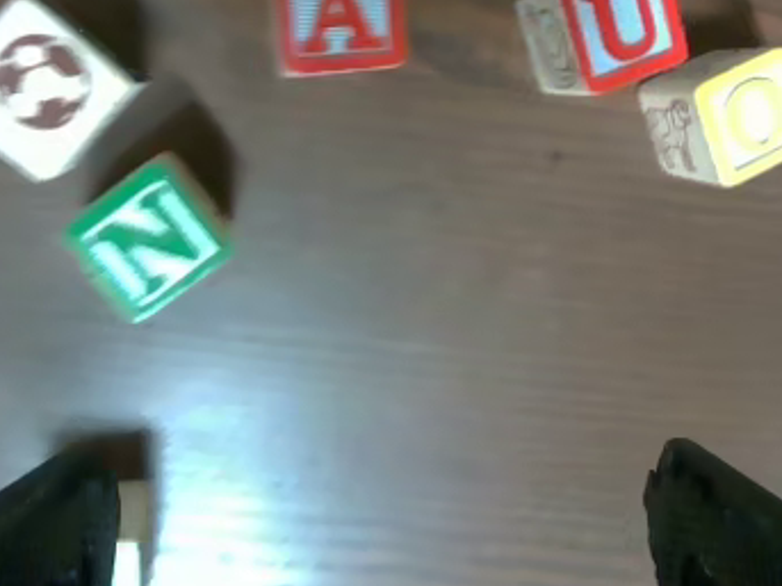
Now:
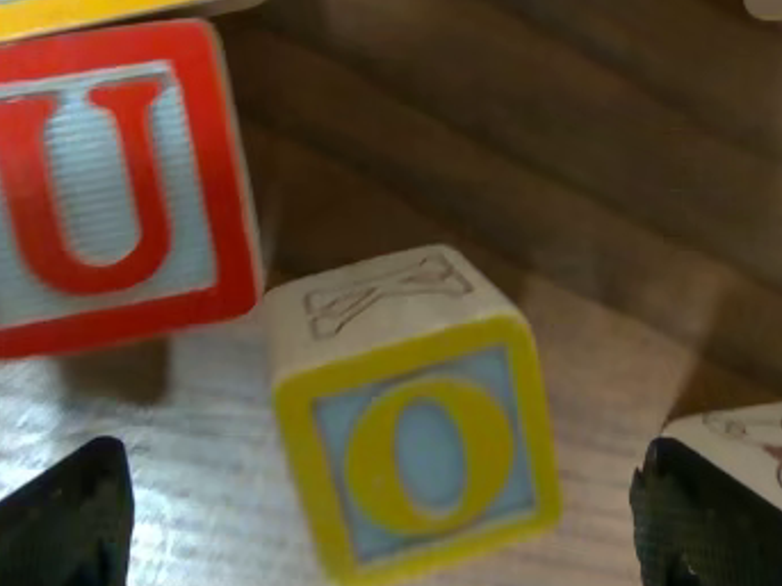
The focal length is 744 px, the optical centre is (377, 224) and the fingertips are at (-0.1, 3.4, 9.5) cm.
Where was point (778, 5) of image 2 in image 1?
out of view
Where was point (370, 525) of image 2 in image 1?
[737, 153]
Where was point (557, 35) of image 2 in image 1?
out of view
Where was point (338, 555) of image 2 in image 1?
[727, 167]
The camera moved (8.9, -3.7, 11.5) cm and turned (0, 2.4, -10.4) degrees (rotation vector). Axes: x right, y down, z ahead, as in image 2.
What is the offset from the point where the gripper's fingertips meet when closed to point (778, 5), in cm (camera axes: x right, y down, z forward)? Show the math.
Same point in image 1: out of view, so can't triangulate
Estimated depth ≈ 10.4 cm
Right of the camera = (x - centre x) × depth / focal length = (778 - 377) × 10.4 / 744 = 5.6 cm
Down from the camera = (y - centre y) × depth / focal length = (5 - 224) × 10.4 / 744 = -3.1 cm
From the fingertips = (right, down, depth) - fingertips = (5.6, -3.1, 10.4) - (-0.1, 3.4, 9.5) = (5.7, -6.5, 0.9) cm
Between the fingers? no
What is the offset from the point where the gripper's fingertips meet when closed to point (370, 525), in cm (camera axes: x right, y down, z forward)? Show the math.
Same point in image 1: (737, 153)
Lens distortion: small
Without the rotation = (737, 153) rotated by (0, -2.4, 10.4) degrees = (706, 216)
Parallax in x = 706 - 370 = 336 px
Pixels from centre = 706 - 377 = 329 px
Depth = (focal length × move right - pixels from centre × move ahead) / parallax = (744 × 8.9 - 329 × 11.5) / 336 = (6621.6 - 3783.5) / 336 = 2838.1 / 336 = 8.4 cm
Right of the camera = (x - centre x) × depth / focal length = (370 - 377) × 8.4 / 744 = -0.1 cm
Down from the camera = (y - centre y) × depth / focal length = (525 - 224) × 8.4 / 744 = 3.4 cm
From the fingertips = (right, down, depth) - fingertips = (-0.1, 3.4, 8.4) - (-0.1, 3.4, 9.5) = (0.0, 0.0, -1.1) cm
Between the fingers? yes
